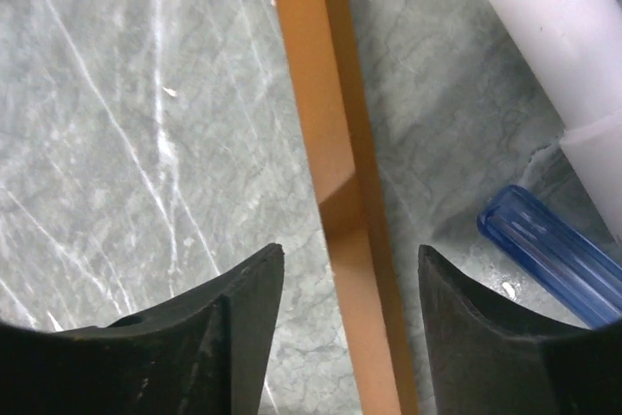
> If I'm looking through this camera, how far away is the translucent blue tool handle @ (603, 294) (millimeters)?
124 mm.
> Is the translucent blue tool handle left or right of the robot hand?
Right.
